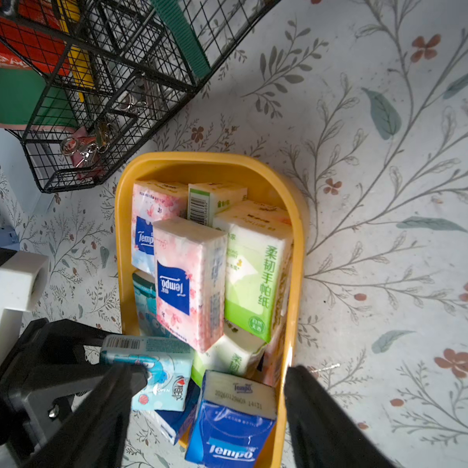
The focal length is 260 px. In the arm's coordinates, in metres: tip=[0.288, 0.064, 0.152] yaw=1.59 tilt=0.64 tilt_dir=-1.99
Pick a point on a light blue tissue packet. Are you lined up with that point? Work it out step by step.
Light blue tissue packet: at (160, 365)
Going straight down, the gripper lands at: (313, 261)
Gap right in the image ≈ -0.089 m
Gap up in the image ≈ -0.071 m
Image right, in the arm's axes = (cos(yaw), sin(yaw)) = (cos(1.59), sin(1.59)) = (-0.019, 1.000)
Image up, in the arm's axes = (-sin(yaw), cos(yaw)) = (-1.000, -0.019)
Move = gap right · image right + gap up · image up = -0.089 · (-0.019, 1.000) + (-0.071) · (-1.000, -0.019) = (0.073, -0.088) m
New position = tip + move = (0.288, 0.064) + (0.073, -0.088) = (0.361, -0.024) m
Length of the move = √(0.073² + (-0.088)²) = 0.114 m
Lined up (within 0.02 m)? 0.114 ≥ 0.02, so no
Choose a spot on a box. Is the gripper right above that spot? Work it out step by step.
Box: at (297, 243)
Going straight down, the gripper lands at: (313, 261)
Gap right in the image ≈ 0.005 m (measured parallel to the ground, though from here the point appears left of the landing spot)
Gap up in the image ≈ 0.031 m
Image right, in the arm's axes = (cos(yaw), sin(yaw)) = (cos(1.59), sin(1.59)) = (-0.019, 1.000)
Image up, in the arm's axes = (-sin(yaw), cos(yaw)) = (-1.000, -0.019)
Move = gap right · image right + gap up · image up = 0.005 · (-0.019, 1.000) + 0.031 · (-1.000, -0.019) = (-0.031, 0.004) m
New position = tip + move = (0.288, 0.064) + (-0.031, 0.004) = (0.257, 0.068) m
Length of the move = √((-0.031)² + 0.004²) = 0.031 m
Lined up (within 0.02 m)? 0.031 ≥ 0.02, so no
